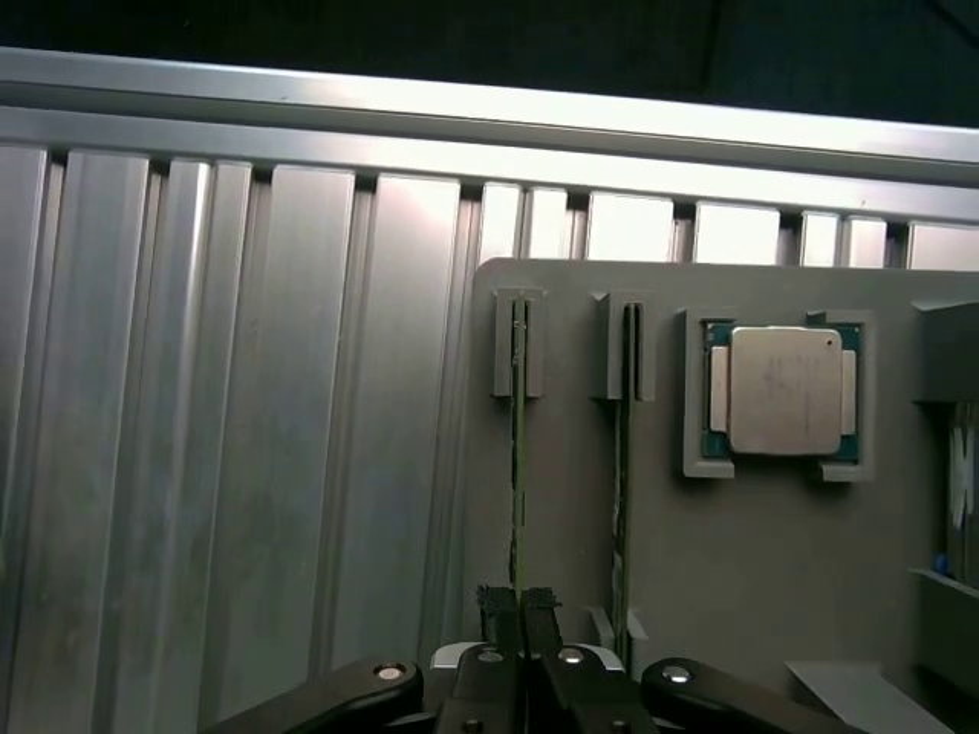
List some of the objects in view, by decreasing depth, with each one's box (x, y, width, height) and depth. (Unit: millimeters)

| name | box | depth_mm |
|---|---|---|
| gray plastic tray | [462, 260, 517, 428] | 211 |
| silver computer processor | [727, 327, 117, 129] | 199 |

